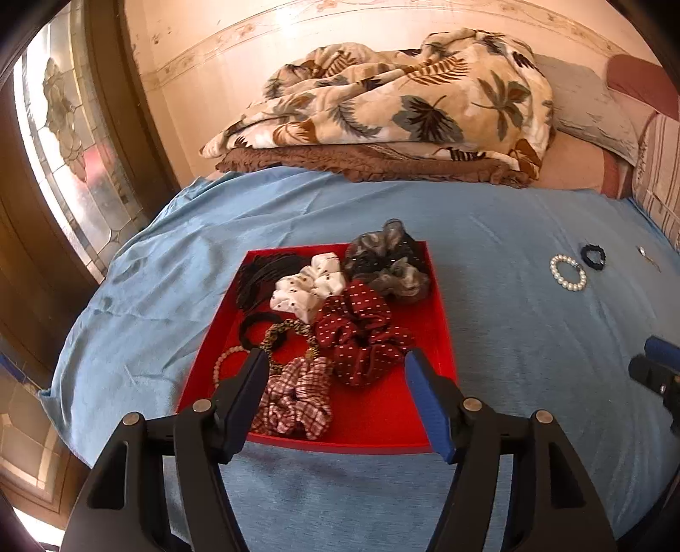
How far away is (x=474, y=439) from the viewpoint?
5.7 cm

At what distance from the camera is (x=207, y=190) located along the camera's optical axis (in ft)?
1.818

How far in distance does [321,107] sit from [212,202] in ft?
1.119

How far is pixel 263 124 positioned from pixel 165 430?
27.77 inches

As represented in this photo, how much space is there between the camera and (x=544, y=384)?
0.183m

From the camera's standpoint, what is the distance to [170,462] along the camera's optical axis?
163mm

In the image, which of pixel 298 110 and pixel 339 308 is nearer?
pixel 339 308

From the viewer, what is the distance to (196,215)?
0.547 m

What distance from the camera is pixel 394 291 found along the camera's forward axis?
0.831 feet

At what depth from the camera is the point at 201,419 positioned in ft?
0.216

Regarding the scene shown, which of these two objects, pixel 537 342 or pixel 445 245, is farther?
pixel 445 245

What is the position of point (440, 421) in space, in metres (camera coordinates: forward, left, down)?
(0.071, -0.033, 0.043)

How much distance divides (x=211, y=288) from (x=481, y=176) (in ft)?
1.891

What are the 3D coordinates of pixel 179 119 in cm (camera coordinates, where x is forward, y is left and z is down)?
(82.8, 70.4, -74.1)

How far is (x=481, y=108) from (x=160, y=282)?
689 millimetres

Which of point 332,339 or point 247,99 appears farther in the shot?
point 247,99

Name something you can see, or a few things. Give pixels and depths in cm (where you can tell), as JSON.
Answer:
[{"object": "beaded bracelet", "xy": [225, 360]}, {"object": "dark bracelet", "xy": [593, 255]}, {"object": "white pearl bracelet", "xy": [567, 272]}, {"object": "leaf-print blanket", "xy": [404, 106], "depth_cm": 41.5}, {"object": "stained-glass door", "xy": [64, 128]}, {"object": "red tray", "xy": [384, 418], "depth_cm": 19.6}]

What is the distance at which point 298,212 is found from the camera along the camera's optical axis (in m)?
0.466
